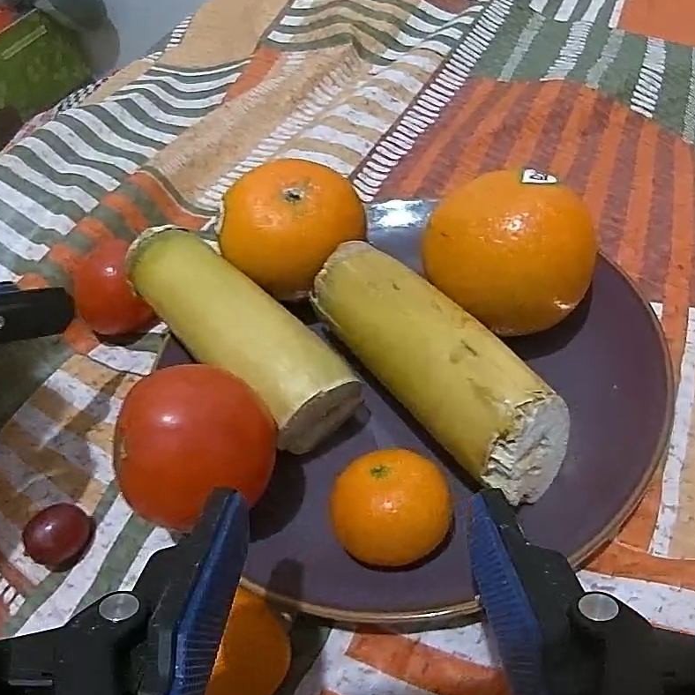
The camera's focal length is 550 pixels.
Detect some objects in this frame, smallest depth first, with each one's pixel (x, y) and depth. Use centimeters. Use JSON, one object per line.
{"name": "red tomato", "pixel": [184, 433], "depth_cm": 13.6}
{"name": "small orange mandarin", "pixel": [388, 507], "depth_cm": 14.1}
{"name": "yellow-green sugarcane piece", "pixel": [495, 416], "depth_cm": 14.4}
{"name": "dark red grape", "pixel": [56, 535], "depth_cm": 16.5}
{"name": "large orange fruit", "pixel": [516, 250], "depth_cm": 17.1}
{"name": "dark purple plate", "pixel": [611, 367], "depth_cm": 17.9}
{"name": "yellow-green sugarcane piece", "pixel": [223, 318], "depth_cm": 18.5}
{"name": "large orange fruit", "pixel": [281, 221], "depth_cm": 20.3}
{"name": "red tomato", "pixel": [104, 298], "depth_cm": 23.6}

